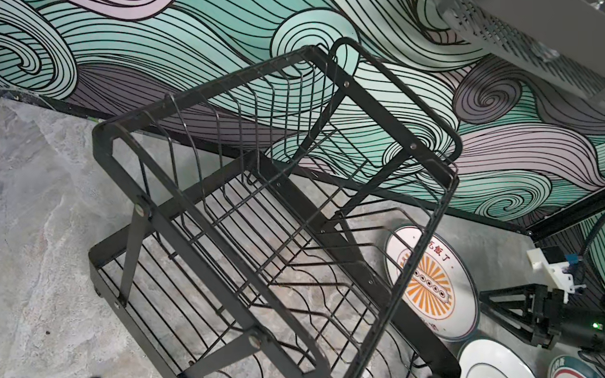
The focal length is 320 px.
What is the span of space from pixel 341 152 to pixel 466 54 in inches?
9.36

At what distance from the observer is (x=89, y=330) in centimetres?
32.2

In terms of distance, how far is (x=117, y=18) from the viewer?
41.0cm

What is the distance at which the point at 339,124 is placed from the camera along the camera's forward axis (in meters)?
0.59

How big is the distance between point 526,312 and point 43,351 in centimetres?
65.9

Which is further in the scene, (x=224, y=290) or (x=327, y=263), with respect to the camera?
(x=327, y=263)

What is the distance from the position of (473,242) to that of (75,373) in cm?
73.5

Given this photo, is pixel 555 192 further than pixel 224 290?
Yes

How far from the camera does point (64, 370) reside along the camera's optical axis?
0.966ft

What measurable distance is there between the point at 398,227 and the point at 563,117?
0.33 m

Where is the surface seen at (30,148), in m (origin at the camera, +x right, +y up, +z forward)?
(-0.364, 0.051, 0.393)

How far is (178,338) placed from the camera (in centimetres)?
34.6

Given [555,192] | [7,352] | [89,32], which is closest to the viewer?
[7,352]

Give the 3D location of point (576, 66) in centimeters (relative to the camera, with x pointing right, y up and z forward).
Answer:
(25.9, 10.9, 35.0)

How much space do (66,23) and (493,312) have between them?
2.583 ft

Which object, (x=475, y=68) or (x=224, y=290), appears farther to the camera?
(x=475, y=68)

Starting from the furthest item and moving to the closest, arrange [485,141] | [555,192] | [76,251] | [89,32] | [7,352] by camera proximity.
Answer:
[555,192], [485,141], [89,32], [76,251], [7,352]

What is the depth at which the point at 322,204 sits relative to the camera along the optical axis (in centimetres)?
53.1

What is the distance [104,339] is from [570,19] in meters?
0.52

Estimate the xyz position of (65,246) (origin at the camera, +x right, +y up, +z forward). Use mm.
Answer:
(-284, -65, 353)

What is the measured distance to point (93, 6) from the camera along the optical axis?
1.302ft

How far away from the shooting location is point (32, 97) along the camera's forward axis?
46.3 centimetres

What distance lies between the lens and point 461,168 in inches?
28.21
